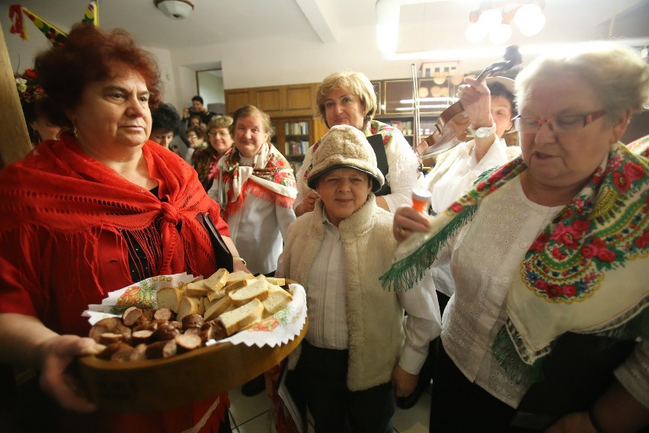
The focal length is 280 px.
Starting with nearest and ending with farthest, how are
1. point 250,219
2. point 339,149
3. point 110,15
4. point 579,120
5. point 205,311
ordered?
point 579,120
point 205,311
point 339,149
point 250,219
point 110,15

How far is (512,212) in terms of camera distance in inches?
31.3

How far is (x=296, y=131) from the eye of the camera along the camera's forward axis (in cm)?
565

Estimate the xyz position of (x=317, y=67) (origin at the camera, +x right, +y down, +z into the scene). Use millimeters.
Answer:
(-141, -2905, 5523)

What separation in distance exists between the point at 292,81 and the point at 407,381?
5792 millimetres

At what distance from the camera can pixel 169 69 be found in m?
6.08

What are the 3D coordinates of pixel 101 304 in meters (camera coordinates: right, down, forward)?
(-0.60, 0.24, 0.76)

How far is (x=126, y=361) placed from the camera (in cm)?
57

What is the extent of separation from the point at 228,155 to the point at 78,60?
1.38 meters

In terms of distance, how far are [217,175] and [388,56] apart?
6.27 feet

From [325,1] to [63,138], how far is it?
4.39m

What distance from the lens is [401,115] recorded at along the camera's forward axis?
5.04 metres

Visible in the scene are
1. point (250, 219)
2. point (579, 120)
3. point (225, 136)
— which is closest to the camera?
point (579, 120)

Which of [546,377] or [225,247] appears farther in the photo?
[225,247]

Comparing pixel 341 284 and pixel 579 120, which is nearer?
pixel 579 120

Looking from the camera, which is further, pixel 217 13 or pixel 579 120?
pixel 217 13

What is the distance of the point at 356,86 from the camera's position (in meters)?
1.46

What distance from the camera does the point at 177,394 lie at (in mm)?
581

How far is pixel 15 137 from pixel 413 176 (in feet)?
5.24

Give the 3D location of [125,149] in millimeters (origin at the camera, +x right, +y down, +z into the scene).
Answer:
(-644, -218, 916)

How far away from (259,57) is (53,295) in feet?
19.8

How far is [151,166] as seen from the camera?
102 centimetres

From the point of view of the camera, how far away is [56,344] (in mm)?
604
